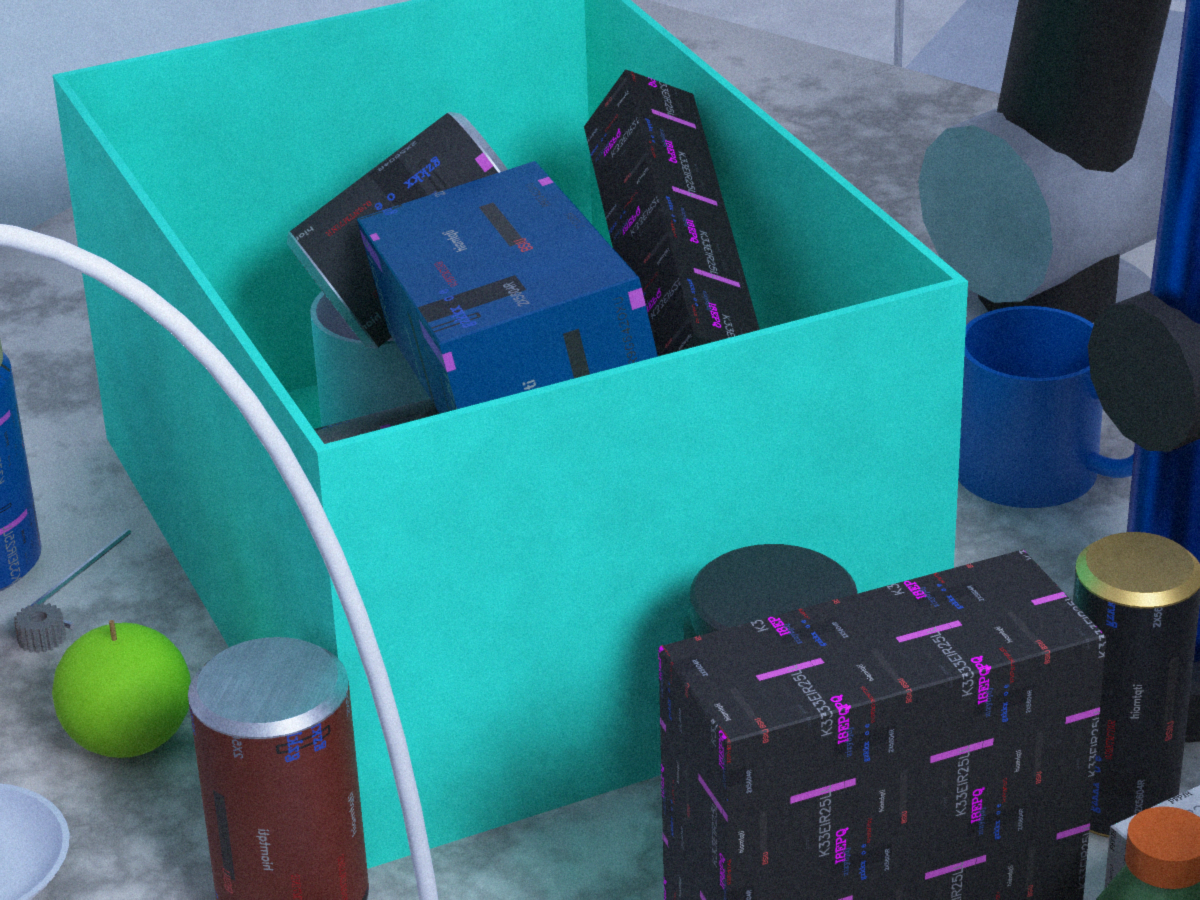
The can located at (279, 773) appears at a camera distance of 112 centimetres.
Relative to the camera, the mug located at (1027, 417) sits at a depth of 141 centimetres.
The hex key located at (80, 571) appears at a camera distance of 141 centimetres.
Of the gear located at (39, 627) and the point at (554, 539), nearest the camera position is the point at (554, 539).
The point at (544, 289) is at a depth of 123 centimetres.
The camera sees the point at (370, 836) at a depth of 121 centimetres.
